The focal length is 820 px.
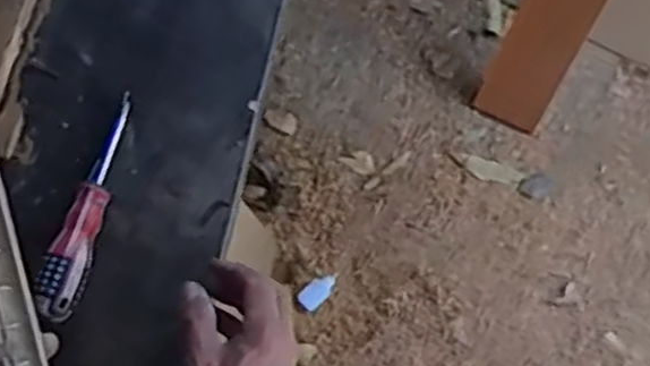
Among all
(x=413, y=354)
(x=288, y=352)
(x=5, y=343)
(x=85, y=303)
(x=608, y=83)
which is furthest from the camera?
(x=608, y=83)

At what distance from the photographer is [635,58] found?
168.2 cm

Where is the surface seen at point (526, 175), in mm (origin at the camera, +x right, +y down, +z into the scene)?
(393, -14, 1626)

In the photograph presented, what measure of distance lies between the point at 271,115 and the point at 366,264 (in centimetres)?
35.9

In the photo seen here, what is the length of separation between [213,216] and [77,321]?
137 millimetres

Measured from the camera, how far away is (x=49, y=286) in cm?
61.6

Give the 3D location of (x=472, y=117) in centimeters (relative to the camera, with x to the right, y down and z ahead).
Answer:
(29.4, -12.9, 166.5)

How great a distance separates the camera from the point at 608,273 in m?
1.577

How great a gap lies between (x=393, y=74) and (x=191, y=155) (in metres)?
1.058

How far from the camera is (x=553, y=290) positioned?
1571 mm

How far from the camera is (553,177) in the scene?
5.334ft

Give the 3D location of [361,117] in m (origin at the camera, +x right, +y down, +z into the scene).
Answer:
(0.073, -0.130, 1.670)

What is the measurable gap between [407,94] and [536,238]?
15.11 inches

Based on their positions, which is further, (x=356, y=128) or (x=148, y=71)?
(x=356, y=128)

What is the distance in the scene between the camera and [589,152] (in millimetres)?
1643

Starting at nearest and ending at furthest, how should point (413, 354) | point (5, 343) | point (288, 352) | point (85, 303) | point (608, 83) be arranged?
point (5, 343) → point (288, 352) → point (85, 303) → point (413, 354) → point (608, 83)

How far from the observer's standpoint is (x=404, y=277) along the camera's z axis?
1581 millimetres

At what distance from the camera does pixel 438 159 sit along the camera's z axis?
5.370ft

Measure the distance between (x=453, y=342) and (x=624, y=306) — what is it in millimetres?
330

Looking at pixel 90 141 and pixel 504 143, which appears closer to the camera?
pixel 90 141

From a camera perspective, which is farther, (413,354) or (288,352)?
(413,354)

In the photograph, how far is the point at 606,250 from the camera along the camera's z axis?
1.586 metres

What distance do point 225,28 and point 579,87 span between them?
114.6 cm
